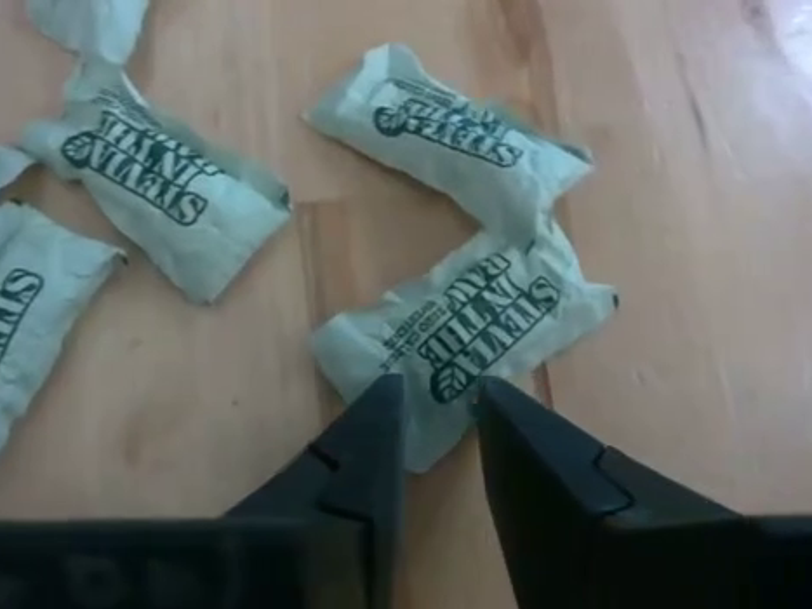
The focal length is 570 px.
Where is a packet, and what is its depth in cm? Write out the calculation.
Position in the image: (199, 206)
Edges: (111, 222), (191, 133)
Span in the image = √((191 - 111)² + (222 - 133)²) = 120 px
Physical span ≈ 2.4 cm
Distance from the camera = focal length × physical span / span in the image = 570 × 2.4 / 120 = 11.4 cm
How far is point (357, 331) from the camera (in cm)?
10.9
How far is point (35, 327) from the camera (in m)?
0.099
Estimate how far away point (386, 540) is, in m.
0.080
